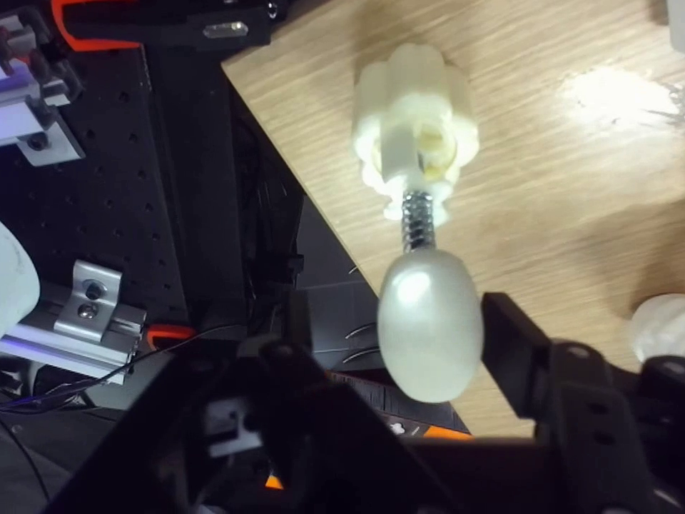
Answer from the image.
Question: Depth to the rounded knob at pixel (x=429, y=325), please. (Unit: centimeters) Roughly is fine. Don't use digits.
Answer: fourteen centimetres

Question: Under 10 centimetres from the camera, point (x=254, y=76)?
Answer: no

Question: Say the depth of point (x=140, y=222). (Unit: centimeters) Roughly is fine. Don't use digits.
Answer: thirty-three centimetres

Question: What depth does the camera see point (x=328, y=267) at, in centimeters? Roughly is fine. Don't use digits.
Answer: one hundred three centimetres

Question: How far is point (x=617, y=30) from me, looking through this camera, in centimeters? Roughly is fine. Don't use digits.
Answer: twenty-four centimetres

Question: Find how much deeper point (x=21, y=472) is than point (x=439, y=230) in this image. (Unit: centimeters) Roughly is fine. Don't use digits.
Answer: two hundred thirty-three centimetres

